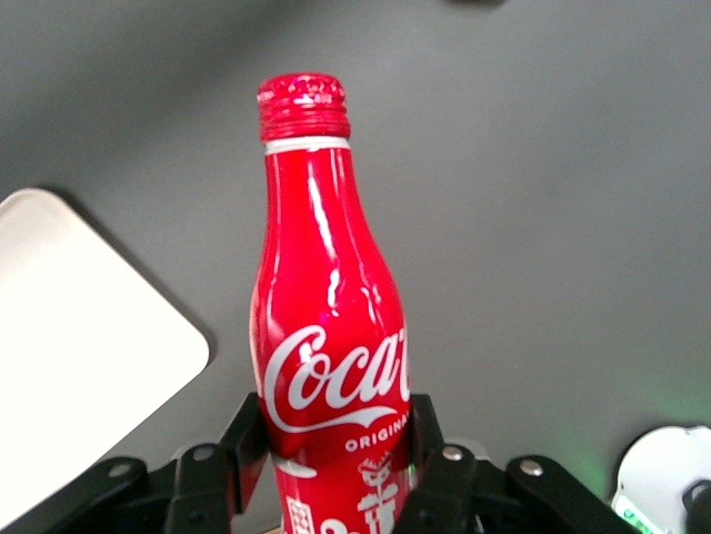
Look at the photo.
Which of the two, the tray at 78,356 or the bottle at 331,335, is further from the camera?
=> the tray
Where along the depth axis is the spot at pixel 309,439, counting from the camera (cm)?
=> 12.5cm
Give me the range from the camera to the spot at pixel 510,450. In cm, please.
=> 60.6cm
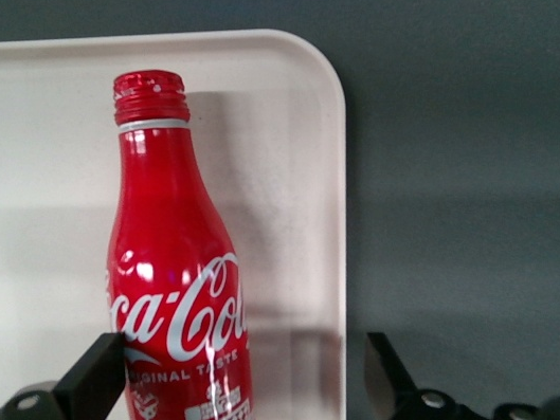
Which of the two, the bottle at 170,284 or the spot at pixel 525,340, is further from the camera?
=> the spot at pixel 525,340
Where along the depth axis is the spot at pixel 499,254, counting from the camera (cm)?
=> 18.6cm
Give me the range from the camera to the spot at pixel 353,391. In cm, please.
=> 19.3cm
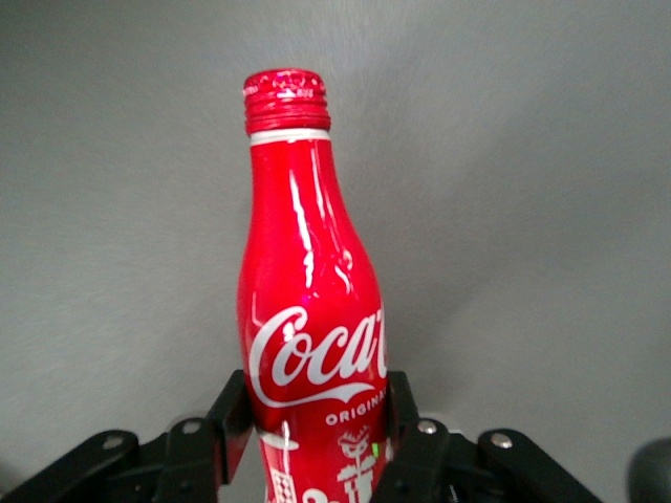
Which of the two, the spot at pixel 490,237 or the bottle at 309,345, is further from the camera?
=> the spot at pixel 490,237
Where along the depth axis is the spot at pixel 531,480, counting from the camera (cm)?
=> 8.4cm
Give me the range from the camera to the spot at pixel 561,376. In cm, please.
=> 23.6cm
